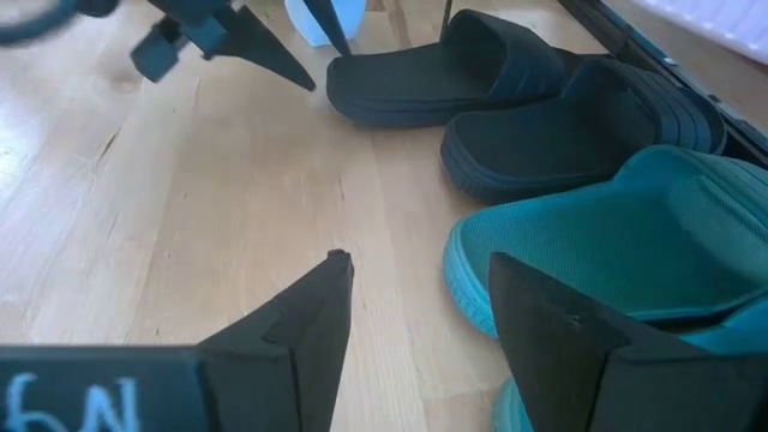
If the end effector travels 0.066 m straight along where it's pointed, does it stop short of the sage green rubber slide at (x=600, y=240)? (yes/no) Yes.
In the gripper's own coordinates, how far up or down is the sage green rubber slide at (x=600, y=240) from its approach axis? Down by 0.04 m.
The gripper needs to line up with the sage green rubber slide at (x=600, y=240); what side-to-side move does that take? Right by 0.12 m.
